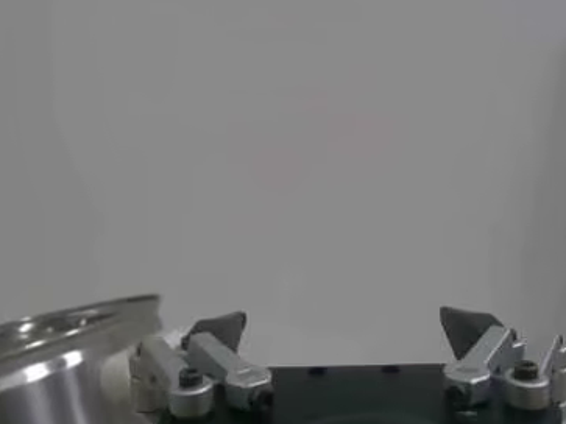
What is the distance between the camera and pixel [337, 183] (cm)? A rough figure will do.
about 67cm
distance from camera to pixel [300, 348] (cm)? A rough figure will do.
about 67cm
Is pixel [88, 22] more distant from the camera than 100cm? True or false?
false
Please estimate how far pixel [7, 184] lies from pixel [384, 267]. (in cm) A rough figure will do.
about 51cm
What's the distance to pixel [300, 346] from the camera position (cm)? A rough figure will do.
about 67cm
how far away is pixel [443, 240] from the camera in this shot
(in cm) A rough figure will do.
about 65cm
